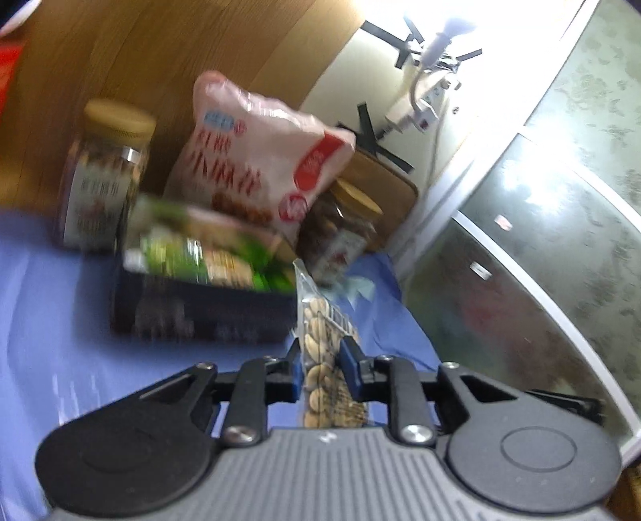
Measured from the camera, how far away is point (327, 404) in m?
0.131

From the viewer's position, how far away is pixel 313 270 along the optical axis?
0.462m

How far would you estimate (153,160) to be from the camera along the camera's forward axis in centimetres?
30.2

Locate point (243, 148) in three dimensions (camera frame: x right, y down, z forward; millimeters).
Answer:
(-95, -142, 305)

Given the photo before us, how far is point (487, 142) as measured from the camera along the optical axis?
56.3 cm

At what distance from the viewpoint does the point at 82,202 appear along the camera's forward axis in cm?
20.9

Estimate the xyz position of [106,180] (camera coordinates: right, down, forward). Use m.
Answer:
(-0.210, -0.090, 0.215)

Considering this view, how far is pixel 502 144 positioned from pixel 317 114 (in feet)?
1.433

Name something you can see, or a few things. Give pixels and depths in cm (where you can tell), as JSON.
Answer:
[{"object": "dark snack box", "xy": [200, 309], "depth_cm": 23.6}, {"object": "glass door", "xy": [541, 261]}, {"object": "pink-white snack bag", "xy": [257, 160], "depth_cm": 32.1}]

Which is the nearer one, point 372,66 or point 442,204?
point 372,66

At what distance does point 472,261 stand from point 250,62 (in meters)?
0.554

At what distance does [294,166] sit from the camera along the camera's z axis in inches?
14.17

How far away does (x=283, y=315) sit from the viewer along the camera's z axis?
0.296m

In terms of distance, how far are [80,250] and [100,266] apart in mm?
32

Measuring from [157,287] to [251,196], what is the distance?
0.176 meters

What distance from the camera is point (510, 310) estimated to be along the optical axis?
52.1 centimetres

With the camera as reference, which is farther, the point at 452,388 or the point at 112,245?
the point at 112,245

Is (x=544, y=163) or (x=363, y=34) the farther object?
(x=544, y=163)
